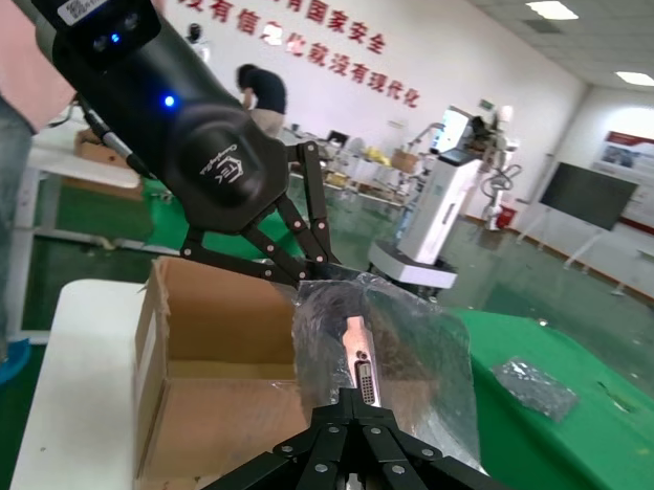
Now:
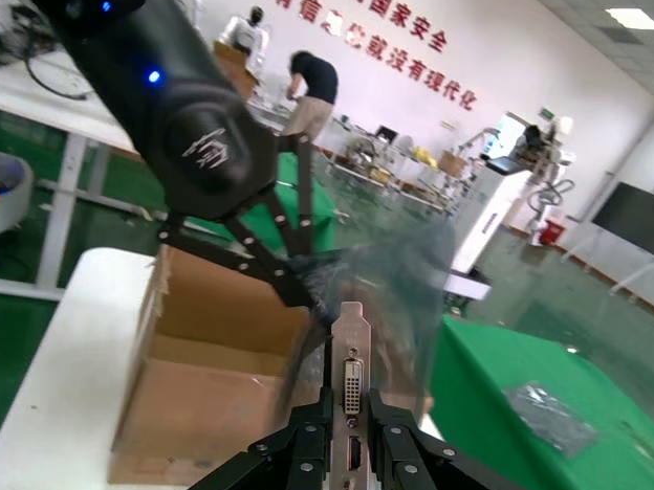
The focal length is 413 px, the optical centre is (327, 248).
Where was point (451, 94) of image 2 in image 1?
[395, 94]
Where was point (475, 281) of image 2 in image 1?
[441, 270]
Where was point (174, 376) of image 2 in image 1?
[197, 392]
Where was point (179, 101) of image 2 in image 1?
[193, 121]
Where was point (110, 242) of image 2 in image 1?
[75, 275]
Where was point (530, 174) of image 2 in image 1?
[480, 162]
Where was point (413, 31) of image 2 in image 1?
[351, 36]
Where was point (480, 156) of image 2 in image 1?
[430, 150]
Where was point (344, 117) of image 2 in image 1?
[294, 126]
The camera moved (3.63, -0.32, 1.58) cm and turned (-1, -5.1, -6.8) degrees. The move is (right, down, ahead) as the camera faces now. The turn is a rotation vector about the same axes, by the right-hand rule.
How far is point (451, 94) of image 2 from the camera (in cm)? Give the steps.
In image 1: (395, 94)
Lens distortion: small
Corrected for the turn = (395, 94) rotated by (1, 5.1, 6.8) degrees = (453, 94)
Disparity in x = 453 - 451 = 2 px, too small to triangulate
Depth by eye ≈ 587.5 cm
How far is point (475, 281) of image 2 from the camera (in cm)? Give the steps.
In image 1: (441, 270)
Lens distortion: small
Corrected for the turn = (441, 270) rotated by (1, 5.1, 6.8) degrees = (478, 279)
Disparity in x = 478 - 475 = 3 px, too small to triangulate
Depth by eye ≈ 321.2 cm
